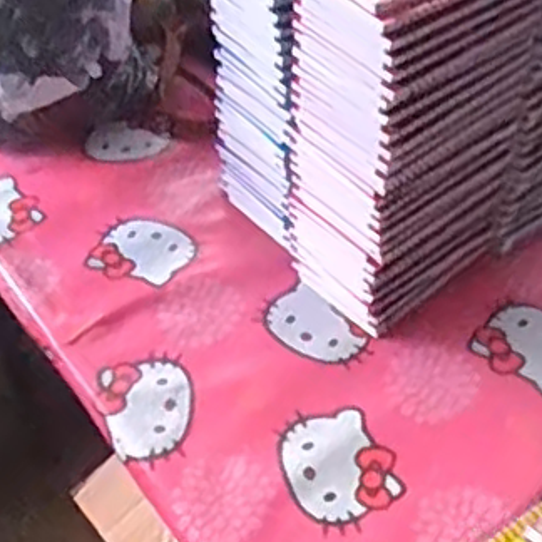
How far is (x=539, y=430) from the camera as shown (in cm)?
68.4

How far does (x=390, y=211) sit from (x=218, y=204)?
223mm

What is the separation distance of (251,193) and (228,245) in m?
0.05

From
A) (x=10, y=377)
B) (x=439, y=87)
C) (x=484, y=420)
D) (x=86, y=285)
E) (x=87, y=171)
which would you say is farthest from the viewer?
(x=10, y=377)

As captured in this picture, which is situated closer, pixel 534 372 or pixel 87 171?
pixel 534 372

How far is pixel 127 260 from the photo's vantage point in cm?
78.6

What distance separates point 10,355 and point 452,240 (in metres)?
0.81

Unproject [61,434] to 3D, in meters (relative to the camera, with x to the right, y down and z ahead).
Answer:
(-0.321, 0.248, 1.483)

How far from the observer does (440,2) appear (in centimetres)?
55.4

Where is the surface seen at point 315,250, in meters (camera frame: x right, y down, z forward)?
(0.034, -0.017, 0.756)

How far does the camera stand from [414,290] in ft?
2.44

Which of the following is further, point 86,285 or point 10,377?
point 10,377

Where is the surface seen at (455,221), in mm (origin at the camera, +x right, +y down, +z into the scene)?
(135, -37, 723)

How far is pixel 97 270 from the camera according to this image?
78.3 centimetres

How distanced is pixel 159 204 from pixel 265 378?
0.21 metres

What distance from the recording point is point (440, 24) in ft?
1.85

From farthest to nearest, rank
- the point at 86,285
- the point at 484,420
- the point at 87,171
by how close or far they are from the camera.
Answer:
the point at 87,171, the point at 86,285, the point at 484,420

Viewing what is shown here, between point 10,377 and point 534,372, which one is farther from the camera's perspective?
point 10,377

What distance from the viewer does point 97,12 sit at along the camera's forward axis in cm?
80.4

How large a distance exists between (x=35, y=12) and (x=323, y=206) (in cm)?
30.9

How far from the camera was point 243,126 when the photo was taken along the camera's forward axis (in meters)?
0.77

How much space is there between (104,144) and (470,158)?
0.35 m

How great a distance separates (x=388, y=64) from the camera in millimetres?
559
